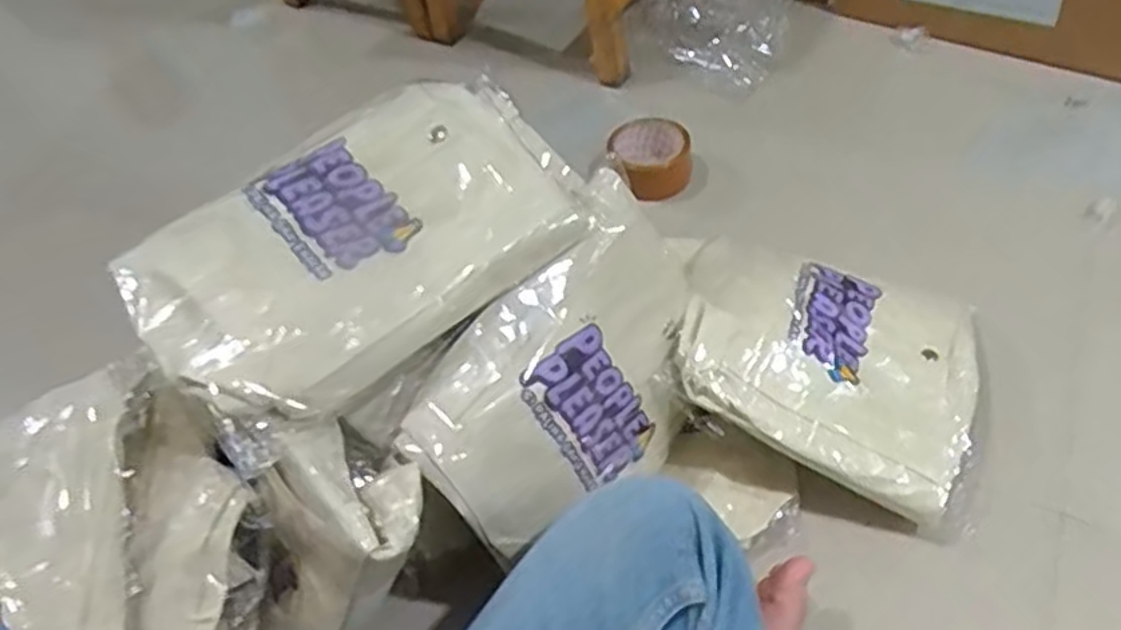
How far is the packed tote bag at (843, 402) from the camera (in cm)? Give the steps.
Endpoints: (679, 338), (975, 427)
True size: about 26.3 cm
Size in pixels = sqrt((975 - 679)^2 + (427 - 338)^2) = 309 px
Focal length: about 830 px
Distance from the camera = focal length * true size / size in pixels = 830 * 26.3 / 309 = 70.6 cm
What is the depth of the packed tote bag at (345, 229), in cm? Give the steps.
Endpoints: (168, 374), (544, 140)
True size: about 30.3 cm
Size in pixels = sqrt((544 - 168)^2 + (374 - 140)^2) = 443 px
Distance from the camera = focal length * true size / size in pixels = 830 * 30.3 / 443 = 56.8 cm
